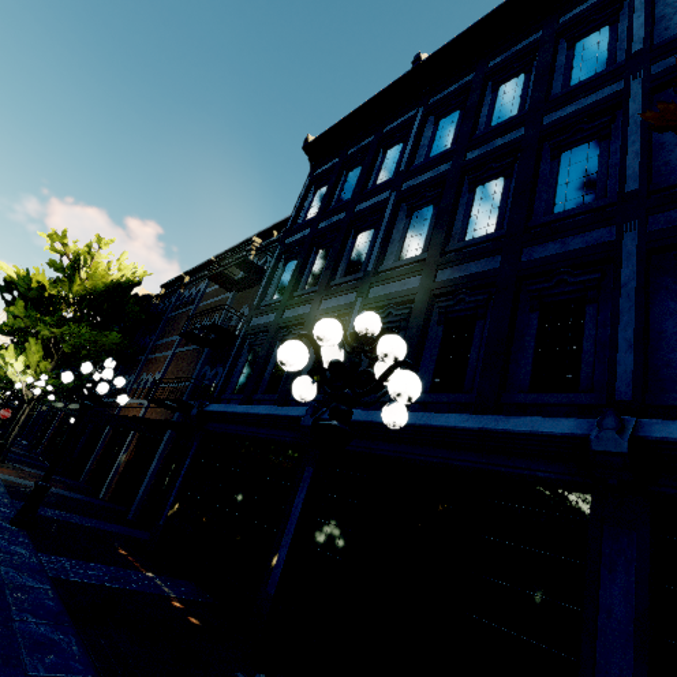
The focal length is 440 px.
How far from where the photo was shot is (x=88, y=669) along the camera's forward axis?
427 cm

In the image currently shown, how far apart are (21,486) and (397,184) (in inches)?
576

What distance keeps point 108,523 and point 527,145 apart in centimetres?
1402

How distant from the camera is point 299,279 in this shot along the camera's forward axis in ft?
40.0

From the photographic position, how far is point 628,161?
20.0 ft

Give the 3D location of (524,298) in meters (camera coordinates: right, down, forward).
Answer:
(2.77, -0.61, 6.51)

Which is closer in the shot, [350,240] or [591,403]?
[591,403]

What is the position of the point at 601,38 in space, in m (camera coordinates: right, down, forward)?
(4.87, -5.58, 7.98)

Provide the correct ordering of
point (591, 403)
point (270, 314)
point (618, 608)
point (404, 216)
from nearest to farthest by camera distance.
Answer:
point (618, 608), point (591, 403), point (404, 216), point (270, 314)

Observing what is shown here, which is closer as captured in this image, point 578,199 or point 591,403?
point 591,403

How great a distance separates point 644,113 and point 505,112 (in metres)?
8.59

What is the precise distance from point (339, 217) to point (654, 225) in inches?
314

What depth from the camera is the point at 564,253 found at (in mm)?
6137

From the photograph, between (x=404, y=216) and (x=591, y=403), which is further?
(x=404, y=216)

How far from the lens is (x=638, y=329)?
496cm

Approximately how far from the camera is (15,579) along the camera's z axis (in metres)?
5.92

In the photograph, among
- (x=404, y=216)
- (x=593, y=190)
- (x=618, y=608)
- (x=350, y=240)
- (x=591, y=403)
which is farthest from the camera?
(x=350, y=240)

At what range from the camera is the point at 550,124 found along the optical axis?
7577 mm

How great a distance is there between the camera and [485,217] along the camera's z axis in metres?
7.97

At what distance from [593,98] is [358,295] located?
5.38 meters

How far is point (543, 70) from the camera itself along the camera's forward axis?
845cm

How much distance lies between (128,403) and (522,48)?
2130 centimetres

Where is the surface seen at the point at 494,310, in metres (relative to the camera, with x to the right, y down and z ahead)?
(2.34, -0.43, 6.55)
